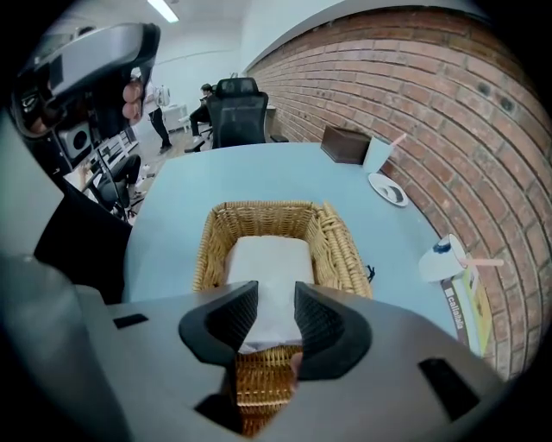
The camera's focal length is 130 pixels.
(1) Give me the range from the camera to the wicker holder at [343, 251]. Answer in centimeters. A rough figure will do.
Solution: Roughly 11 centimeters.
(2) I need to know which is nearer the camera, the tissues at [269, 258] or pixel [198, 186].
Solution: The tissues at [269, 258].
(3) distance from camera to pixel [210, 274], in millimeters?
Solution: Roughly 112 millimeters.
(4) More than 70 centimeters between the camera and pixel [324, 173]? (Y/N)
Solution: N.
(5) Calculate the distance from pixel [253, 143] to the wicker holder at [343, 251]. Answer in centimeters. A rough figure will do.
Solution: Roughly 120 centimeters.
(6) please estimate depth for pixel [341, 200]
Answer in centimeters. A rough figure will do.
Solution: Roughly 30 centimeters.
